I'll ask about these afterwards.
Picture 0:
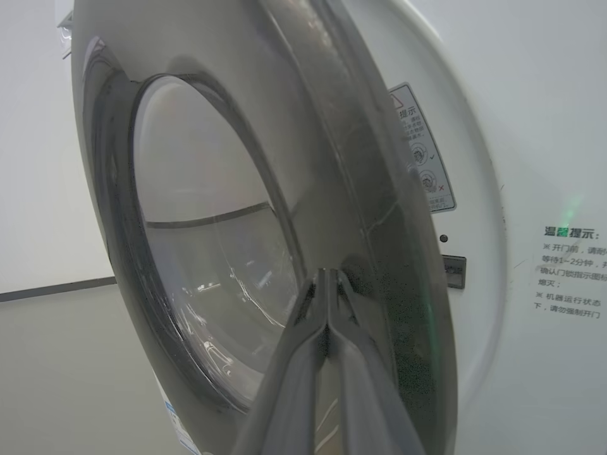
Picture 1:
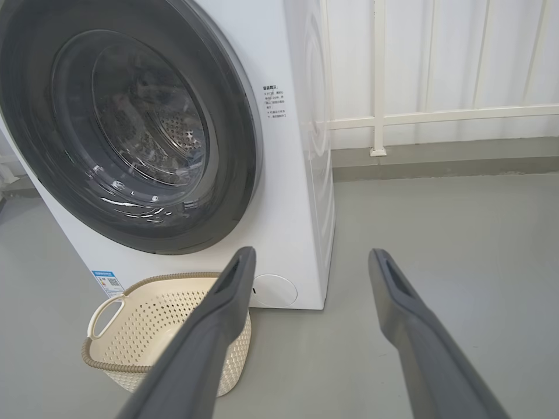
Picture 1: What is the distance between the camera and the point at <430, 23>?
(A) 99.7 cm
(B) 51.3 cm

(A) 99.7 cm

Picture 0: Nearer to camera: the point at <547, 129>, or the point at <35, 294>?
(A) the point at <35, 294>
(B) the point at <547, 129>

(B) the point at <547, 129>

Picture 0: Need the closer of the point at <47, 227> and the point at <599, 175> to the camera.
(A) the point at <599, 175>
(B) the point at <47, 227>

(A) the point at <599, 175>

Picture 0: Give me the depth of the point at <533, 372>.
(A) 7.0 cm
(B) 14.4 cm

(B) 14.4 cm

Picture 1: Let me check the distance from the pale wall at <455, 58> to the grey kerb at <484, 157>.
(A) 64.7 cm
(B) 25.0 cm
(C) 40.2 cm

(C) 40.2 cm

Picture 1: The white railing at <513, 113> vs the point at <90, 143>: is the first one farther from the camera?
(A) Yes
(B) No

(A) Yes

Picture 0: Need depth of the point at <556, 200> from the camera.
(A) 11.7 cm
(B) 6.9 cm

(A) 11.7 cm

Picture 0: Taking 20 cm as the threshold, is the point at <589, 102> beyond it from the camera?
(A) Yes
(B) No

(B) No

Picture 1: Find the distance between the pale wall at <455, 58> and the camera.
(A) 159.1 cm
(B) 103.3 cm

(B) 103.3 cm

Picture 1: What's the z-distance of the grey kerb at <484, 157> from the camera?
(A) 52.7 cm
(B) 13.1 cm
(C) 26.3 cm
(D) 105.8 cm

(D) 105.8 cm

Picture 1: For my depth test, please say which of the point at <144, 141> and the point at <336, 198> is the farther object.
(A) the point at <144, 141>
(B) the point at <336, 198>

(B) the point at <336, 198>

